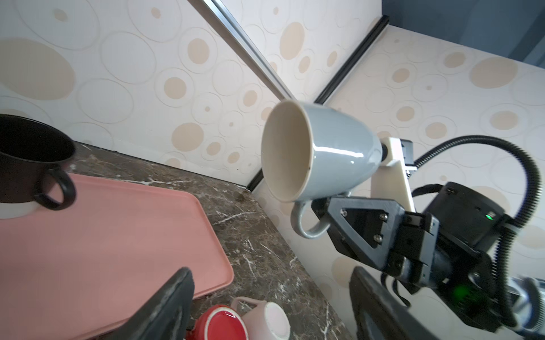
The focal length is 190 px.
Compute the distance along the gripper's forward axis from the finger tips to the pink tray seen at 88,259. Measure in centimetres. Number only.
13
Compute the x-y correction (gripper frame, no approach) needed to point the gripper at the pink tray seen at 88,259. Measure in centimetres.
26 to the left, 15 down
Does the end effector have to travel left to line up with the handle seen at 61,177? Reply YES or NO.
YES
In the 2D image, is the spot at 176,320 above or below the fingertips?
below
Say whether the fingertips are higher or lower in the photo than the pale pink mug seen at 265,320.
higher
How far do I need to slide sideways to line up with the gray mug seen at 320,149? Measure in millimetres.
35 to the right
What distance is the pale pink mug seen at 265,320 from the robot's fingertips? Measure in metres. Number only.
0.25
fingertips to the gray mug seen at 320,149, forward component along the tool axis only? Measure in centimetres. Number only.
6
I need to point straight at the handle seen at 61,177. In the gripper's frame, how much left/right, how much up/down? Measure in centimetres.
27 to the left, 3 down
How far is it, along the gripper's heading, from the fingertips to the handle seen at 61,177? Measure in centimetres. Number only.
15
